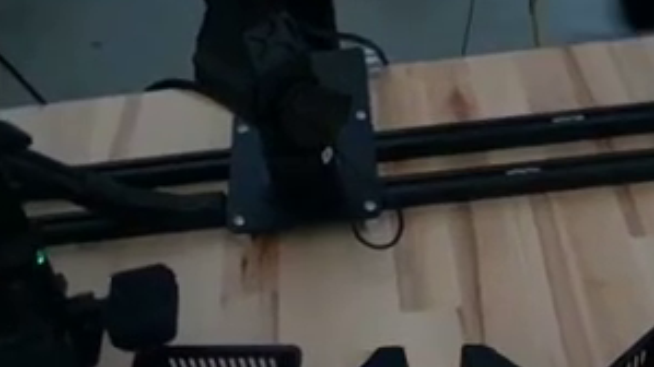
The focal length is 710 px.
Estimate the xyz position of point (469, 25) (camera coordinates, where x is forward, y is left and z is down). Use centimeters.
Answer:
(209.7, -41.3, -45.4)

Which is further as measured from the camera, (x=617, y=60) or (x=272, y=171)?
(x=617, y=60)

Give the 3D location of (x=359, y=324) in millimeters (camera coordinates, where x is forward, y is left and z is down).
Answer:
(528, -25, 106)

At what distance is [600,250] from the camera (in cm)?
54.8

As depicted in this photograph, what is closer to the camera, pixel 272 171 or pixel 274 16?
pixel 274 16

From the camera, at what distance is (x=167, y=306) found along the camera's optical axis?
1.437 feet

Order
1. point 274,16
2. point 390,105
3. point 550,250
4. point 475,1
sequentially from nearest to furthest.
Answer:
point 274,16, point 550,250, point 390,105, point 475,1

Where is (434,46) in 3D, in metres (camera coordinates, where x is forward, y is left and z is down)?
(2.050, -0.305, -0.382)

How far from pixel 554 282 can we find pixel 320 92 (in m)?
0.226

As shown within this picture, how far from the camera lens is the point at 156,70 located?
7.060ft

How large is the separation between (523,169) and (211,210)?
0.265 m

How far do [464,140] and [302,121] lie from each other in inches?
6.96

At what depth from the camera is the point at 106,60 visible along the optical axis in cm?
223.0

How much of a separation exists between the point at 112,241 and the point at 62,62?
5.901 feet

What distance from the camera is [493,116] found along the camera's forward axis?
25.94 inches

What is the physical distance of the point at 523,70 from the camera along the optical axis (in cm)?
69.7

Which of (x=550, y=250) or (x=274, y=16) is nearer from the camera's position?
(x=274, y=16)

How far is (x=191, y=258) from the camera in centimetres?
58.8

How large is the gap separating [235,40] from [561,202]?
0.296 metres

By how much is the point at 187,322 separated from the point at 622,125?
404 mm

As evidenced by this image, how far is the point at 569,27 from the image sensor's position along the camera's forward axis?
7.184ft

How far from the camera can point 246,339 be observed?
0.530 meters

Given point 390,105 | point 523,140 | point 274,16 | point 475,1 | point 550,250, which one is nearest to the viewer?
point 274,16
